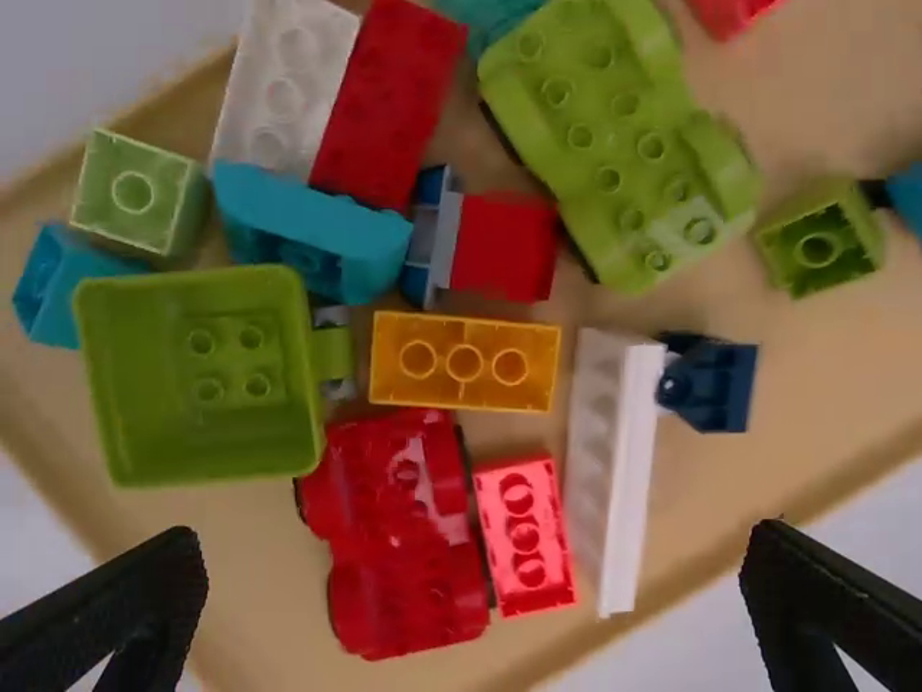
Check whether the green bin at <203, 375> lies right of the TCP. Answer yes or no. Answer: no
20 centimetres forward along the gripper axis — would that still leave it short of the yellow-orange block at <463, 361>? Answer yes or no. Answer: no
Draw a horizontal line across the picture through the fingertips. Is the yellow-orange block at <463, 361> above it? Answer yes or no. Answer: Yes.
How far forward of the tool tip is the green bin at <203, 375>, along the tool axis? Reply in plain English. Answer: Measured along the approach axis, the fingertips are short of the green bin at <203, 375> by 8.8 centimetres.
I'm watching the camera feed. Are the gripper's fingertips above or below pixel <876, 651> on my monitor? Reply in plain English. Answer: The gripper's fingertips appear above pixel <876, 651> in the picture.
